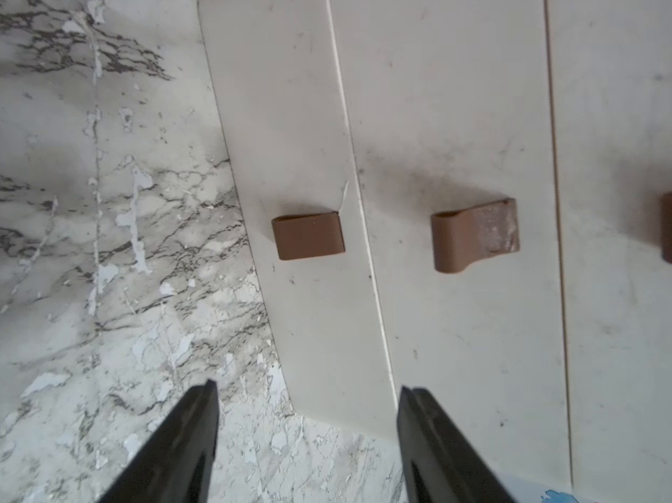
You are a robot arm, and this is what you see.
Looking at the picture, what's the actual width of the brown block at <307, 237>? The span of the brown block at <307, 237> from edge to edge is 0.8 inches.
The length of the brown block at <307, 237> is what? Lengthwise, the brown block at <307, 237> comes in at around 1.4 inches.
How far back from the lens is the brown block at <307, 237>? The brown block at <307, 237> has a depth from the camera of 7.3 inches.
